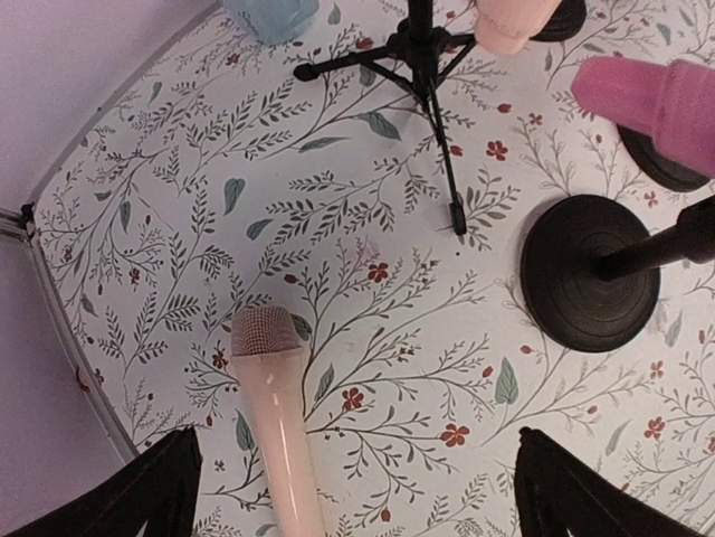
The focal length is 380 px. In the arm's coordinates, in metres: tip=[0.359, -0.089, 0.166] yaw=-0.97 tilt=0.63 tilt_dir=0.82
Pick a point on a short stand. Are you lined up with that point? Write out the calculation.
Short stand: at (676, 178)
Going straight down, the gripper lands at: (392, 377)
Error right in the picture ~ 0.237 m
Error up in the picture ~ 0.139 m
Picture right, in the arm's axes = (cos(yaw), sin(yaw)) = (cos(-0.97), sin(-0.97)) = (0.565, -0.825)
Picture up, in the arm's axes = (-sin(yaw), cos(yaw)) = (0.825, 0.565)
Move = error right * picture right + error up * picture up = 0.237 * (0.565, -0.825) + 0.139 * (0.825, 0.565) = (0.249, -0.117) m
Target = tip + move = (0.359, -0.089) + (0.249, -0.117) = (0.608, -0.206) m
Distance to move = sqrt(0.249**2 + (-0.117)**2) = 0.275 m
Lined up (within 0.02 m)? 0.275 >= 0.02, so no
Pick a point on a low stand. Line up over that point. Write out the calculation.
Low stand: at (592, 260)
Going straight down, the gripper lands at: (392, 377)
Error right in the picture ~ 0.142 m
Error up in the picture ~ 0.075 m
Picture right, in the arm's axes = (cos(yaw), sin(yaw)) = (cos(-0.97), sin(-0.97)) = (0.565, -0.825)
Picture up, in the arm's axes = (-sin(yaw), cos(yaw)) = (0.825, 0.565)
Move = error right * picture right + error up * picture up = 0.142 * (0.565, -0.825) + 0.075 * (0.825, 0.565) = (0.142, -0.075) m
Target = tip + move = (0.359, -0.089) + (0.142, -0.075) = (0.501, -0.164) m
Distance to move = sqrt(0.142**2 + (-0.075)**2) = 0.161 m
Lined up before moving (within 0.02 m)? 0.161 >= 0.02, so no
